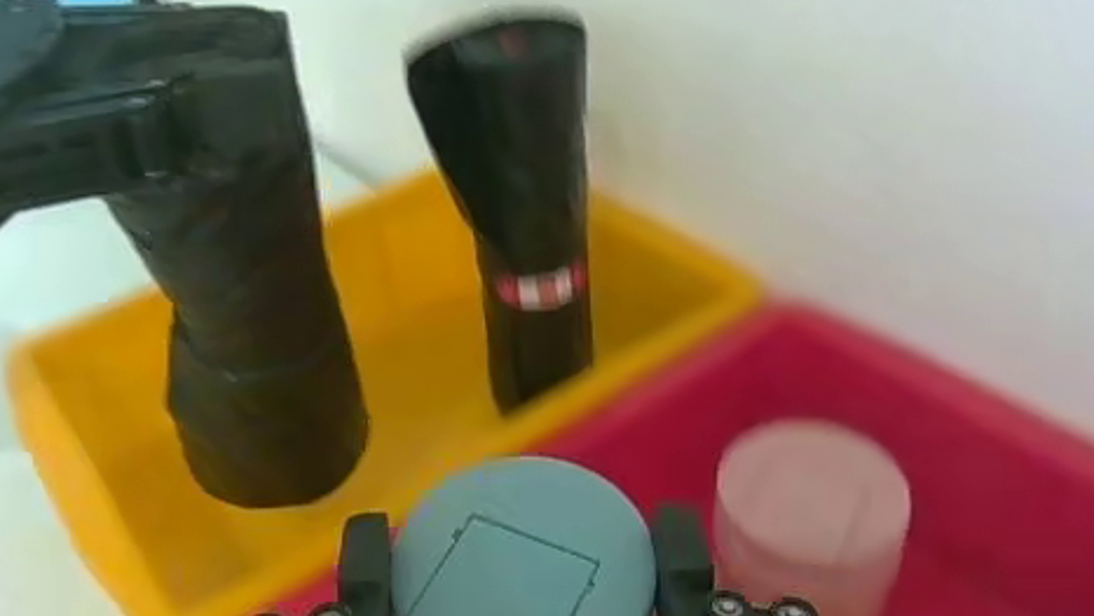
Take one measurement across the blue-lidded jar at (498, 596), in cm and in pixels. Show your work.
Real size ≈ 4.3 cm
Endpoints: (394, 596), (654, 596)
Size in the image = 654 − 394 = 260 px
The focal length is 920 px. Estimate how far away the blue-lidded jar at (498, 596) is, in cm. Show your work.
Distance from the camera = focal length × real size / size in the image = 920 × 4.3 / 260 = 15.2 cm
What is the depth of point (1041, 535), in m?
0.278
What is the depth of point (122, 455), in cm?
39.4
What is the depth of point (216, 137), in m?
0.202
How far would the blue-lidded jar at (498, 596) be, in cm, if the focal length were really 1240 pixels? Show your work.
Distance from the camera = focal length × real size / size in the image = 1240 × 4.3 / 260 = 20.5 cm
